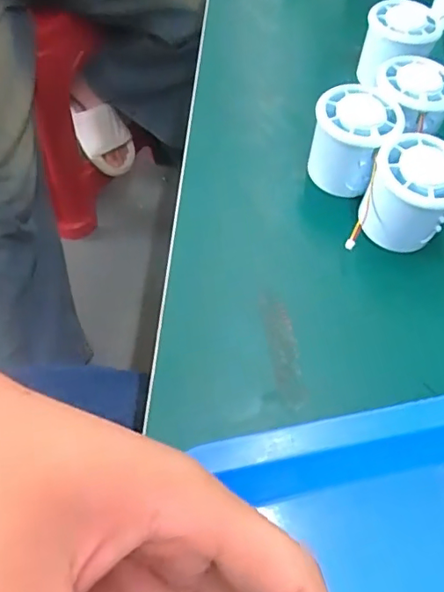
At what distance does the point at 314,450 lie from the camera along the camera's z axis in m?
0.257

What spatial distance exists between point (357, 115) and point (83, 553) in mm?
289

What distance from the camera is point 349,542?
0.278m

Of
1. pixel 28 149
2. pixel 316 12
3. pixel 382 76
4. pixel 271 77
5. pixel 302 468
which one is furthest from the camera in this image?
pixel 28 149

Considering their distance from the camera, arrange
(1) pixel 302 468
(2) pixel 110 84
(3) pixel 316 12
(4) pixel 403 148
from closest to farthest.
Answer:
(1) pixel 302 468
(4) pixel 403 148
(3) pixel 316 12
(2) pixel 110 84

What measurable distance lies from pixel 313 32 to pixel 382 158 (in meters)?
0.232

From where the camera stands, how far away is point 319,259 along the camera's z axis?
37.9cm

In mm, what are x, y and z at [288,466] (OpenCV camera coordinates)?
(31, 76, 258)

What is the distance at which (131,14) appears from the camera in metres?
0.860

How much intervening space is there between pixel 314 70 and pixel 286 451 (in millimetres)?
331

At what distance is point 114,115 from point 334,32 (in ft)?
2.248

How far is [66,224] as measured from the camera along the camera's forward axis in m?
1.193

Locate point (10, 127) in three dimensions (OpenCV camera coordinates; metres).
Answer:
(-0.319, -0.254, 0.818)

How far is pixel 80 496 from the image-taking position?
148mm

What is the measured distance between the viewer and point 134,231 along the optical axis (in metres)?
1.336

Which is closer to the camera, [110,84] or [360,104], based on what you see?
[360,104]

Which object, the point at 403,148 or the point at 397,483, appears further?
the point at 403,148

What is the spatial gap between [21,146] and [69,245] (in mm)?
525

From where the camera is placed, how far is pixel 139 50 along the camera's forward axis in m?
0.917

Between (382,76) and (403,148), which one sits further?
(382,76)

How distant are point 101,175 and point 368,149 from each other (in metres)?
0.910

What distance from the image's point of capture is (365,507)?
0.911 ft

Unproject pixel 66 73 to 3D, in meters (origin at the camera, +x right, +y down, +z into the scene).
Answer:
(-0.281, -0.403, 0.965)
